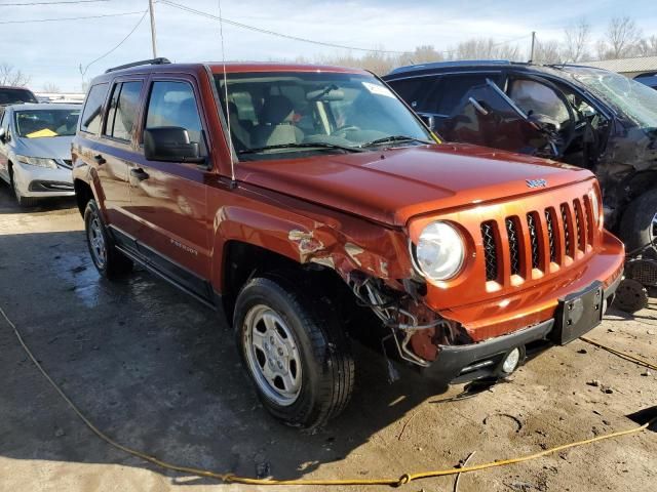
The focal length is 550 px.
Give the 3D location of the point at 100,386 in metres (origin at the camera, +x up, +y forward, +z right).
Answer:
(-0.91, 3.53, -1.48)

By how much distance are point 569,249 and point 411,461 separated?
136 cm

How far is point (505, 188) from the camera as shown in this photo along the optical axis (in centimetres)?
254

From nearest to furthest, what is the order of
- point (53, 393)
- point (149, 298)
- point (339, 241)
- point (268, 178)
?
point (339, 241) < point (268, 178) < point (53, 393) < point (149, 298)

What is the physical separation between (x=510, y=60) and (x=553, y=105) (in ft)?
2.72

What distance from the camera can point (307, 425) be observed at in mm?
2867

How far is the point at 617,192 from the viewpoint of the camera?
16.3 ft

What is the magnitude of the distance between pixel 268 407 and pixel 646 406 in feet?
7.17

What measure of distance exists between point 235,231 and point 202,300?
2.84 feet

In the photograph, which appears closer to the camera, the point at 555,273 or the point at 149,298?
the point at 555,273

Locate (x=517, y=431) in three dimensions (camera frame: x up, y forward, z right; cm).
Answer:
(-101, 297, 103)

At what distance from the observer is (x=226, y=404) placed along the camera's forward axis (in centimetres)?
329

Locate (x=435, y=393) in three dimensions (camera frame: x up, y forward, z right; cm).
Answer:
(-91, 336, 66)

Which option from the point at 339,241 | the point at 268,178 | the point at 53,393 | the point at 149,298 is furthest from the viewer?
the point at 149,298

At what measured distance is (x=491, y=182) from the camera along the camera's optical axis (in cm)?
256

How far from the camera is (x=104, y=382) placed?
3.57 metres

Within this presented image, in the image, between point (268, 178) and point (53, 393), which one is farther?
point (53, 393)

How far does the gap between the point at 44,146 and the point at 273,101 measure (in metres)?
7.67

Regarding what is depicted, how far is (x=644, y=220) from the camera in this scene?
15.5 feet

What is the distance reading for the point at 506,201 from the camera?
2.49 metres

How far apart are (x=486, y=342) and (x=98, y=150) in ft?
13.1

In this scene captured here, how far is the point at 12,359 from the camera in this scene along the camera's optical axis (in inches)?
155
